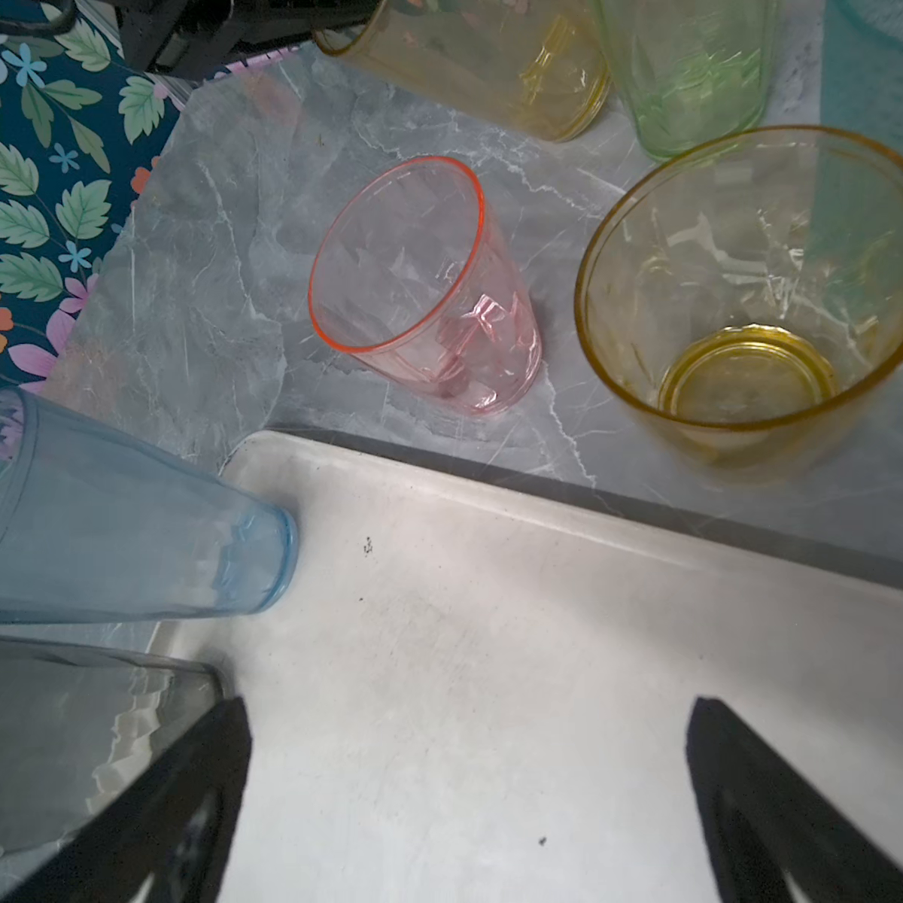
Q1. Would the centre of the photo get closer to the tall pale blue translucent tumbler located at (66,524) if the tall pale blue translucent tumbler were nudged slightly leftward?
A1. no

Q2. Would turning the camera right reduce the error in centring the tall pale blue translucent tumbler?
A2. no

